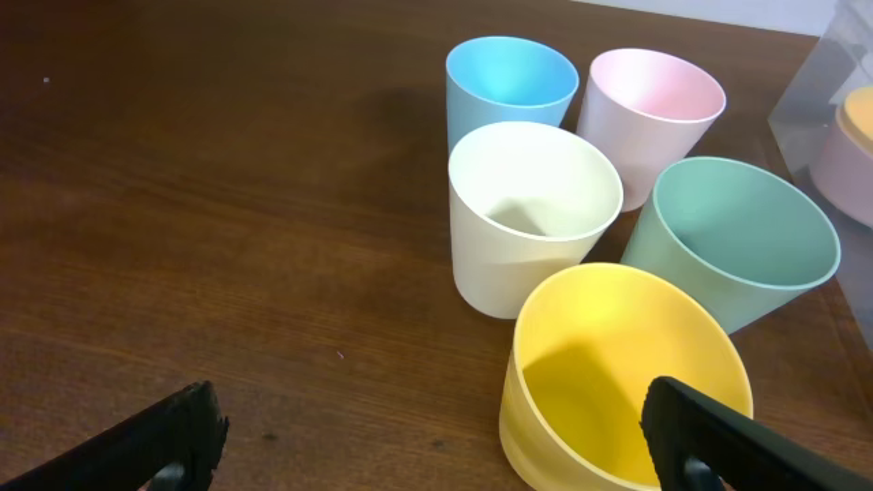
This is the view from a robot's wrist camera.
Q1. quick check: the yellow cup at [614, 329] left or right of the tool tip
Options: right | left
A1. right

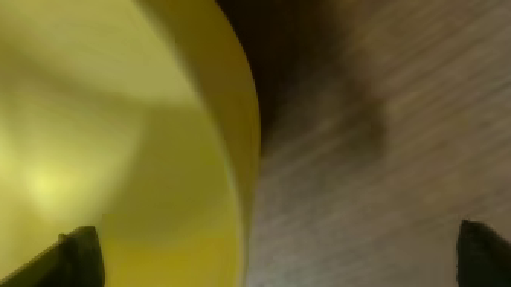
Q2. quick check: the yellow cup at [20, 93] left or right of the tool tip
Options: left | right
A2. left

